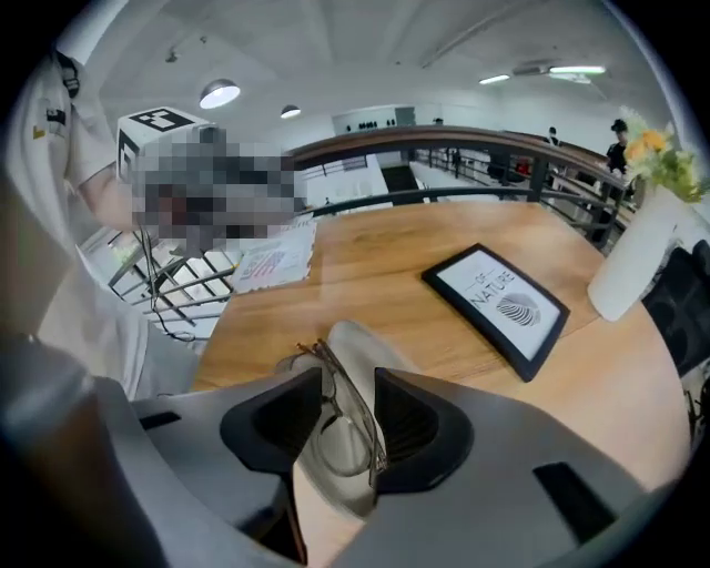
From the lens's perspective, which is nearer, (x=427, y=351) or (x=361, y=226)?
(x=427, y=351)

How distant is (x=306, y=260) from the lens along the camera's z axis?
1.220 feet

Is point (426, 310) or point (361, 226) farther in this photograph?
point (361, 226)

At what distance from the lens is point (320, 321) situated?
25.5cm

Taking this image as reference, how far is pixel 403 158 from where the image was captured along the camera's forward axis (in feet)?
19.105

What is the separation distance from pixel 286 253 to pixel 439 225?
39.3 centimetres

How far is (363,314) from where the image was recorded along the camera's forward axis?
24.9 cm

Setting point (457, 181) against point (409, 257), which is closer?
point (409, 257)

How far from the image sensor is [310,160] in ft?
1.554

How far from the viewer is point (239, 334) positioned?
10.38 inches

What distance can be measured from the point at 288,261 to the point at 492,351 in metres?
0.411

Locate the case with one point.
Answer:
(357, 337)

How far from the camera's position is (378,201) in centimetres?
60.2

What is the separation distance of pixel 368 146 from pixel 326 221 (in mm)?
280

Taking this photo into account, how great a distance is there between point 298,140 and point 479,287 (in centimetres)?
701.5

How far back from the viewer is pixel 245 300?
0.323 meters

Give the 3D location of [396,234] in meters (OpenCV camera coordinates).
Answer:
(0.103, -0.119, 0.385)

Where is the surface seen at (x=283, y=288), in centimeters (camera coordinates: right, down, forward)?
(-14.0, 0.9, 32.3)
